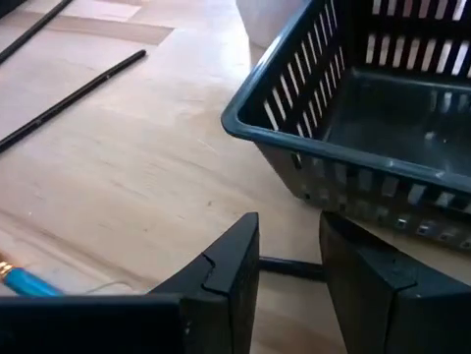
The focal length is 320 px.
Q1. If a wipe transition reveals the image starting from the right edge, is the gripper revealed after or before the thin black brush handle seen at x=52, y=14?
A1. Before.

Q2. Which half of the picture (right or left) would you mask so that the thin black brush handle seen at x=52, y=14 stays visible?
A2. Right.

